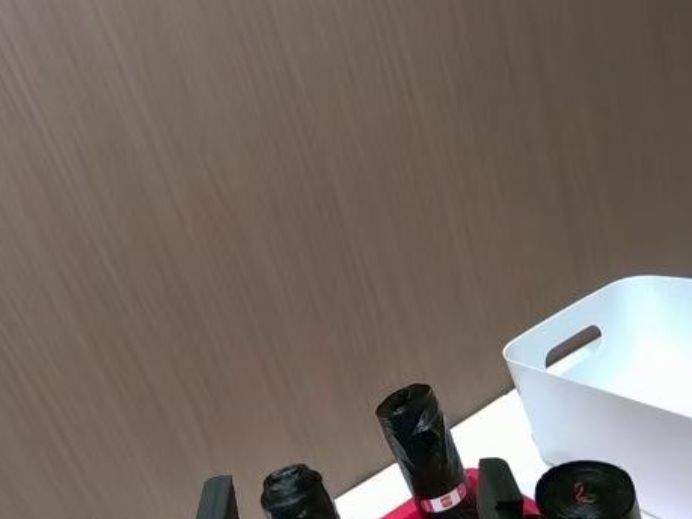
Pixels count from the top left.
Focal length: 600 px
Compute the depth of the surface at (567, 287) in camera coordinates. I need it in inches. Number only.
28.4
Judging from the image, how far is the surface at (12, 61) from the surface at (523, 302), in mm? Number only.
556
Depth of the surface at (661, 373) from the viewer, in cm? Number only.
60.5
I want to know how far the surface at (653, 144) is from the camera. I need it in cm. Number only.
76.5
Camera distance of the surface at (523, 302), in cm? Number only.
69.3
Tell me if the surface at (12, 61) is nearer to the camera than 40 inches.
yes
